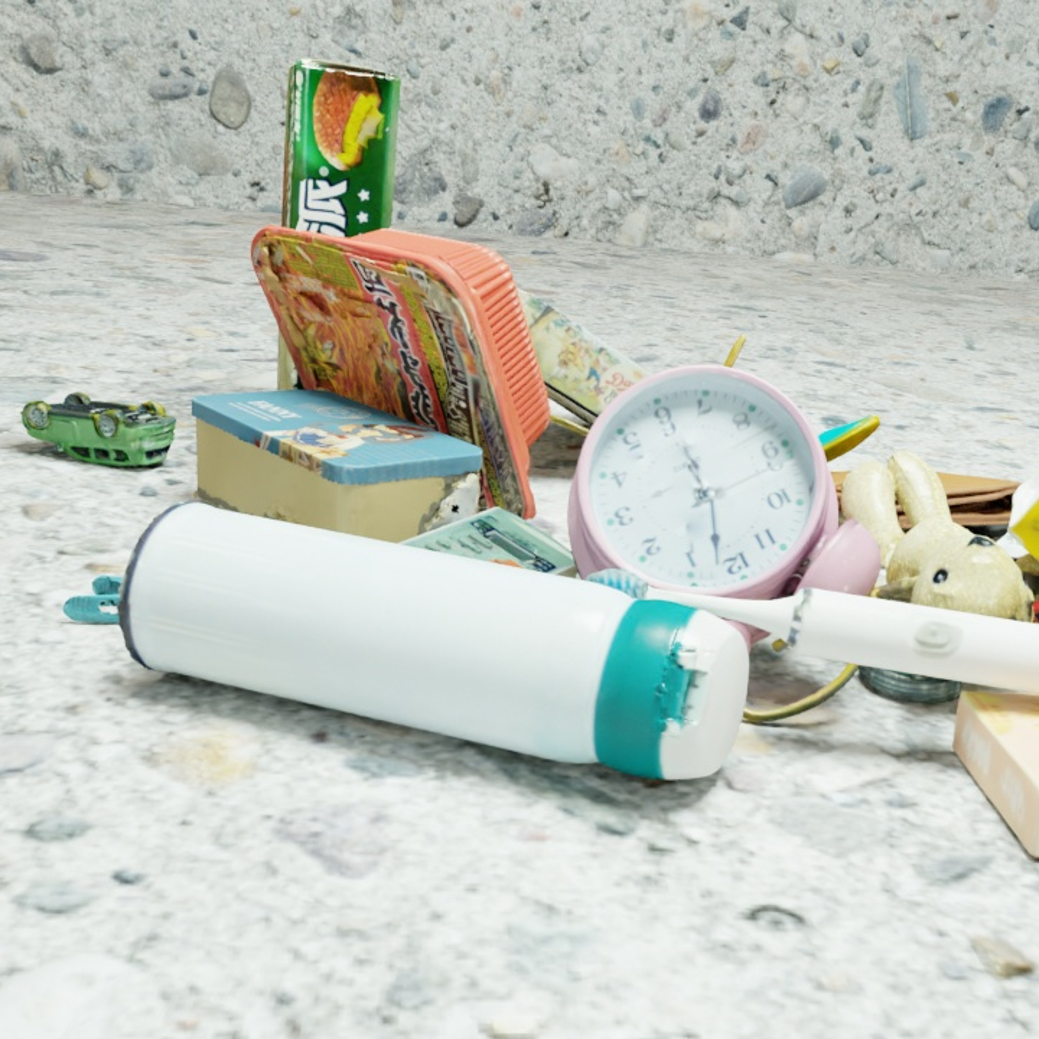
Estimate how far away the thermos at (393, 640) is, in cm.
48.6
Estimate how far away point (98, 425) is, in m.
0.767
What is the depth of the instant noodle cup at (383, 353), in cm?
75.0
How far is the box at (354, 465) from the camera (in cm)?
69.5
